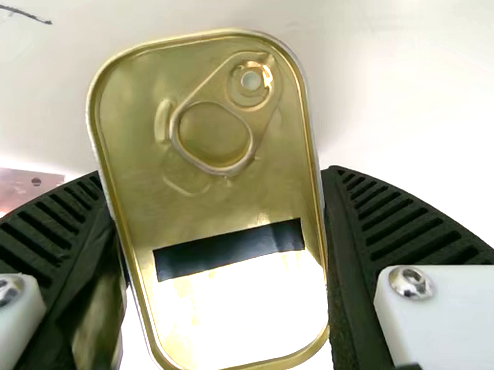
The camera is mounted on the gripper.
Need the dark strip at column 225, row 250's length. around 4.1 cm
